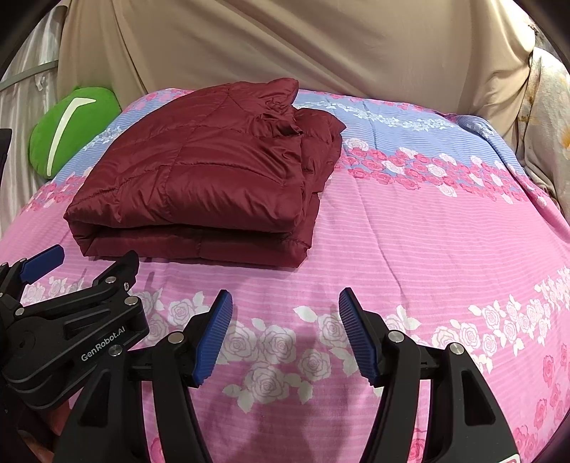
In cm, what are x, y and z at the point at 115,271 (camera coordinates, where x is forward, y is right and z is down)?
(10.1, -10.0, 1.8)

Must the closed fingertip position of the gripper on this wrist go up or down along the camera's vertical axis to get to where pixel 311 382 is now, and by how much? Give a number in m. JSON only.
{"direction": "down", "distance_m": 0.044}

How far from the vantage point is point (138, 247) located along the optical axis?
15.0cm

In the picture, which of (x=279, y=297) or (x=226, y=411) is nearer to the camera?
(x=226, y=411)

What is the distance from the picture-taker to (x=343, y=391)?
0.10 m

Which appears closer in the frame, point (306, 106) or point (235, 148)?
point (235, 148)

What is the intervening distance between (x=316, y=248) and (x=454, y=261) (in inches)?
5.36

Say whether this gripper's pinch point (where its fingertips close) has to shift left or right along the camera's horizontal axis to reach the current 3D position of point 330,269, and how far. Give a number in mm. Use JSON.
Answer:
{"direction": "right", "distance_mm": 32}

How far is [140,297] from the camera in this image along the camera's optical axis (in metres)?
0.14

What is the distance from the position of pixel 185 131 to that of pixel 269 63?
17.56 inches

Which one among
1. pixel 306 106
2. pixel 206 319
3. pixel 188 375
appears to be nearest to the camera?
pixel 188 375

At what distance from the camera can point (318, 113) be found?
0.822ft

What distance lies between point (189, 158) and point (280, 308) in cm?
11.9

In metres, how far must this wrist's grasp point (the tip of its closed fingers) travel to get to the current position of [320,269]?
0.04

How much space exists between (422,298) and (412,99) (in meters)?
0.61

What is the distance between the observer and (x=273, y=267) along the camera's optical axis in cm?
16.1

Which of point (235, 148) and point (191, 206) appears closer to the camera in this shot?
point (191, 206)

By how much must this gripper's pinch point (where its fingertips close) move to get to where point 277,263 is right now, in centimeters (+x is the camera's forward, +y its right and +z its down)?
(2.4, -0.7, -2.0)

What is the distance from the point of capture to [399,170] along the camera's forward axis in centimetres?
27.8

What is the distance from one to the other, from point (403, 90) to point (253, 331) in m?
0.67

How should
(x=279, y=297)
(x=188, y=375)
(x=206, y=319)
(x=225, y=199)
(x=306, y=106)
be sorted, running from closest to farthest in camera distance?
(x=188, y=375) → (x=206, y=319) → (x=225, y=199) → (x=279, y=297) → (x=306, y=106)

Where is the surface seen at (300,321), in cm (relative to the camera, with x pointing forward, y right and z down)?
(13.3, 0.9, 5.1)

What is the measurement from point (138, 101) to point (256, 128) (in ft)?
1.87

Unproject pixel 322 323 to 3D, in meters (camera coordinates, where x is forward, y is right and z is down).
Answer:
(0.132, 0.023, 0.053)

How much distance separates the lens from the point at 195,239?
0.15 meters

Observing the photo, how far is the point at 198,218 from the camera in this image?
0.423 ft

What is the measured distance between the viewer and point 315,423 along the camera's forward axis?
0.09m
